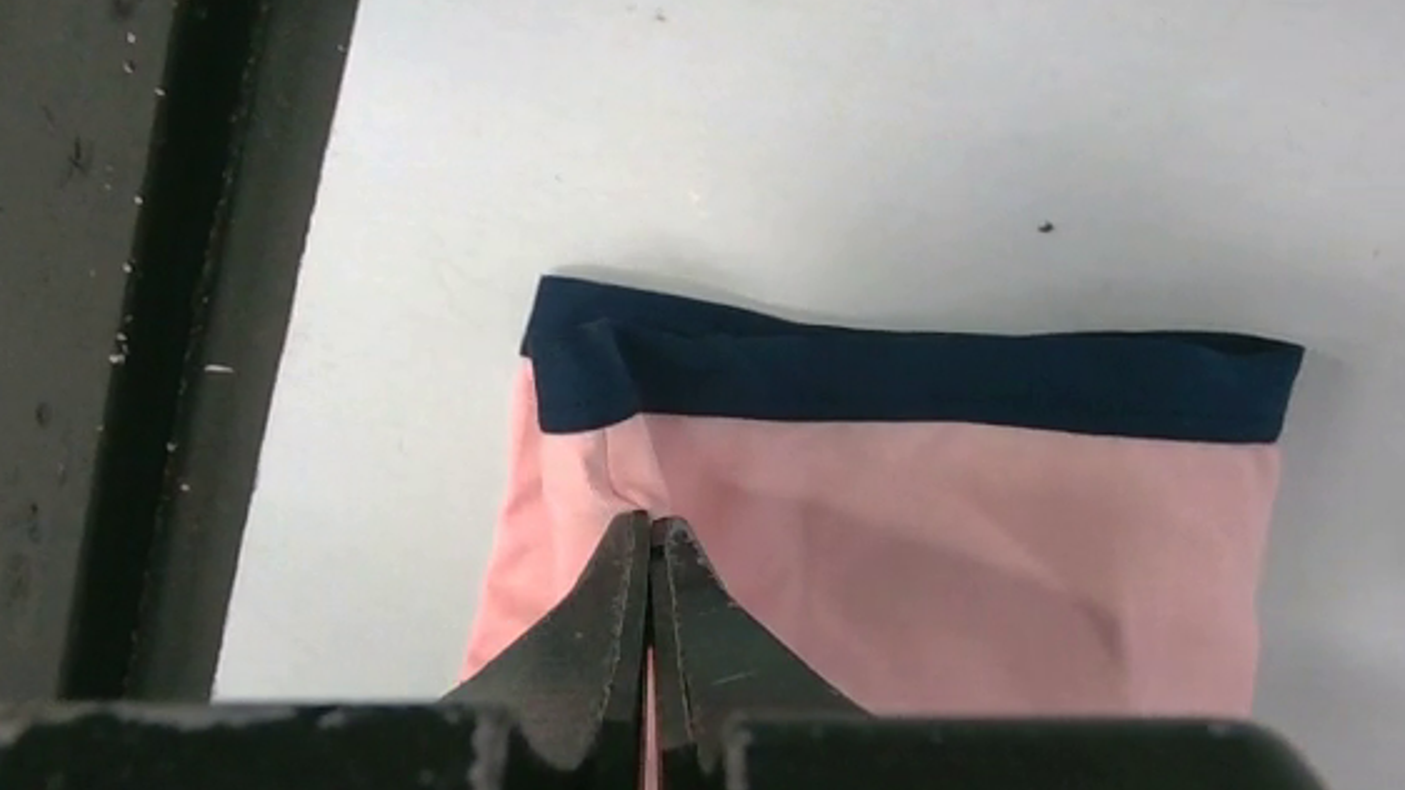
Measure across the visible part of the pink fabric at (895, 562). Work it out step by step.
Real size ≈ 13.6 cm
Edges: (502, 519), (1252, 602)
Size in pixels = √((1252 − 502)² + (602 − 519)²) = 755 px
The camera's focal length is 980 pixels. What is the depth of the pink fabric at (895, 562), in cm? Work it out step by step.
Distance = focal length × real size ÷ size in pixels = 980 × 13.6 ÷ 755 = 17.7 cm
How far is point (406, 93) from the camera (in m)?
0.19
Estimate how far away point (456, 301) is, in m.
0.19
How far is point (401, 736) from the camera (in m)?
0.03
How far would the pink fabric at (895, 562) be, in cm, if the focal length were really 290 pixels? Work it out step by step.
Distance = focal length × real size ÷ size in pixels = 290 × 13.6 ÷ 755 = 5.2 cm
